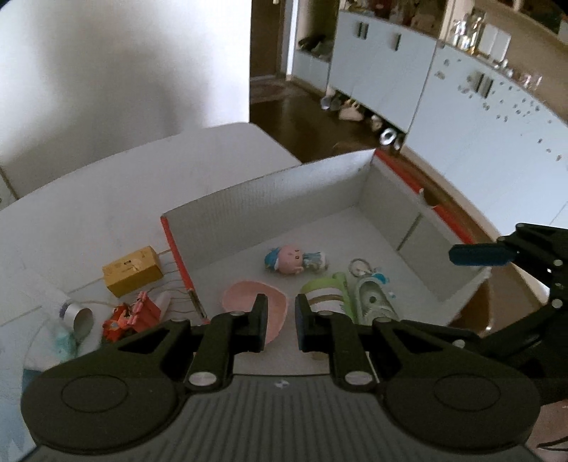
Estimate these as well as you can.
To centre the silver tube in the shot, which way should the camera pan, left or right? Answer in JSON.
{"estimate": "left"}
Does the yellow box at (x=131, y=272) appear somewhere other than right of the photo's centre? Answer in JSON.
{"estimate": "yes"}
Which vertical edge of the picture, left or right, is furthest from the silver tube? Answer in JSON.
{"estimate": "right"}
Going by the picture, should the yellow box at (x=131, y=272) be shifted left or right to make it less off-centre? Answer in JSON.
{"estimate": "right"}
